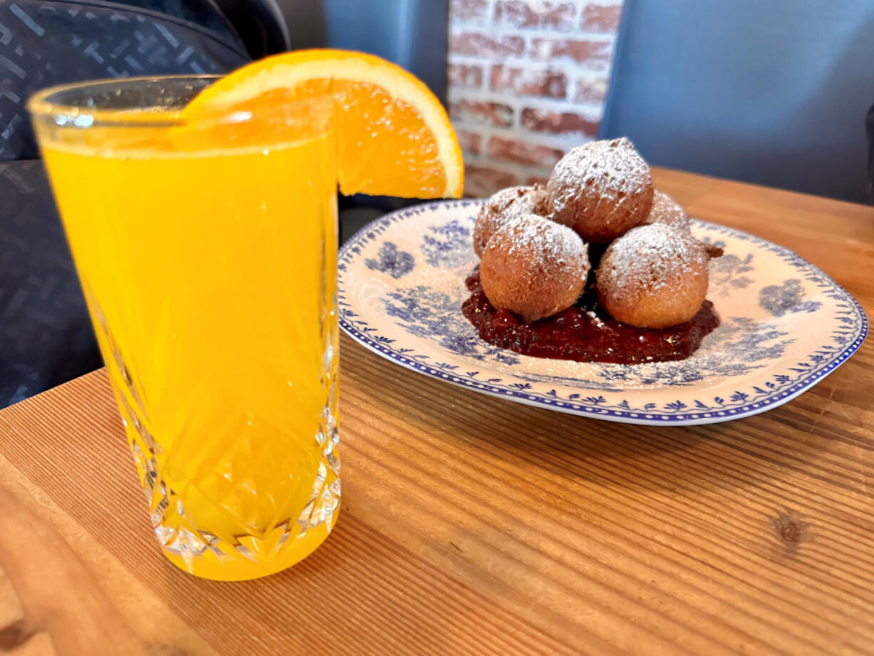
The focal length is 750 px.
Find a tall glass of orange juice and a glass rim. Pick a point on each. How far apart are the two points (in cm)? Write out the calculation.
Tall glass of orange juice: pixel (208, 308), depth ≈ 18.9 cm
Glass rim: pixel (134, 115), depth ≈ 18.7 cm
Gap across the image ≈ 5.1 cm
Depth gap = 18.9 - 18.7 = 0.2 cm
Total distance = sqrt(gap across the image^2 + depth gap^2) = sqrt(5.1^2 + 0.2^2) = 5.1 cm
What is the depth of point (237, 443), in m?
0.20
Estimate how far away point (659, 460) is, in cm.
25.2
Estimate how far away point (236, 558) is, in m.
0.20
